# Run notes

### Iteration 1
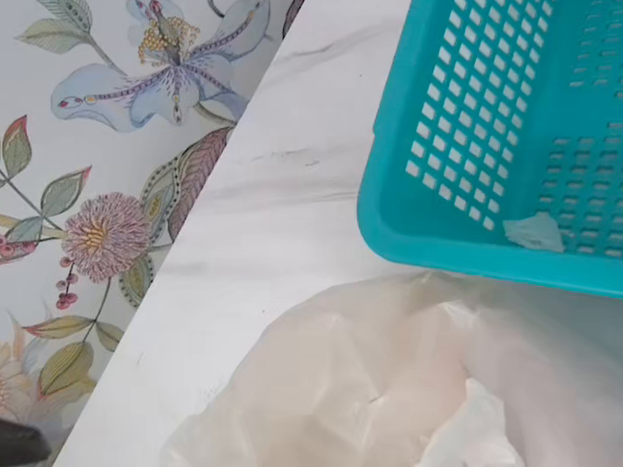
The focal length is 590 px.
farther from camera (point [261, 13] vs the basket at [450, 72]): point [261, 13]

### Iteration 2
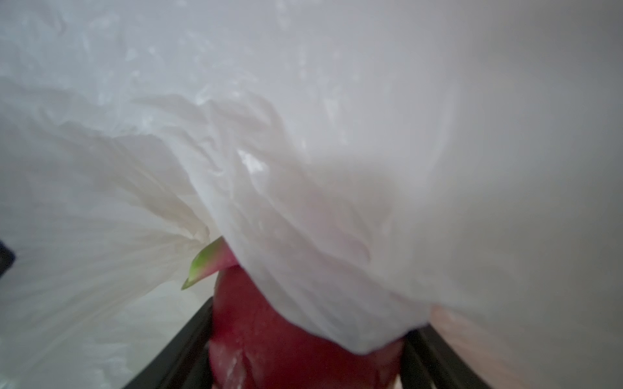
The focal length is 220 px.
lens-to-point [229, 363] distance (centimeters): 6.5
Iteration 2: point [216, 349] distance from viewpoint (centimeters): 7.0
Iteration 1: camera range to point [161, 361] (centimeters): 53.6
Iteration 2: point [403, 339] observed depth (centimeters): 7.6
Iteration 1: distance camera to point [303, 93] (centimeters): 54.0
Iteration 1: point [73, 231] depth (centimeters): 60.1
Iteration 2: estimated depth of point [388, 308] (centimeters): 7.8
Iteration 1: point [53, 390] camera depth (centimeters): 64.3
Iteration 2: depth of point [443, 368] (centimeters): 5.9
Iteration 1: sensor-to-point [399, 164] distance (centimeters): 30.6
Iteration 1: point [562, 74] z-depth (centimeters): 37.0
